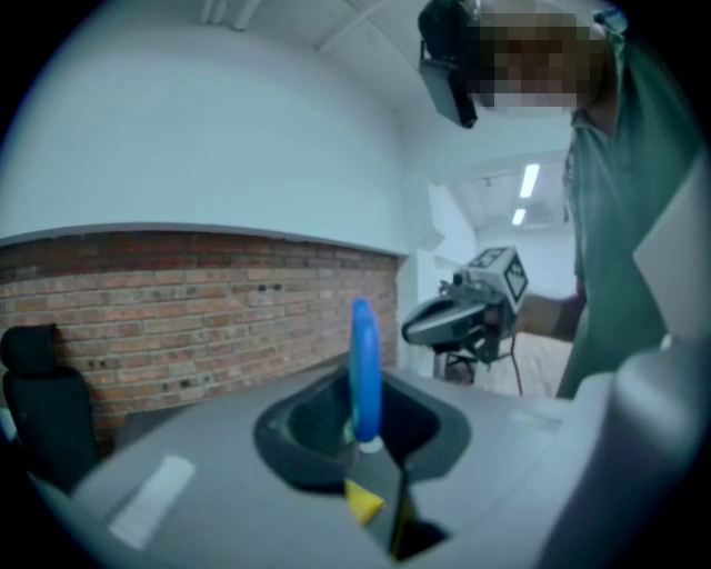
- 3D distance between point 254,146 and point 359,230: 0.681 m
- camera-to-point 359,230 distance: 0.963 m
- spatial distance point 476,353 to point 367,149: 1.389 m
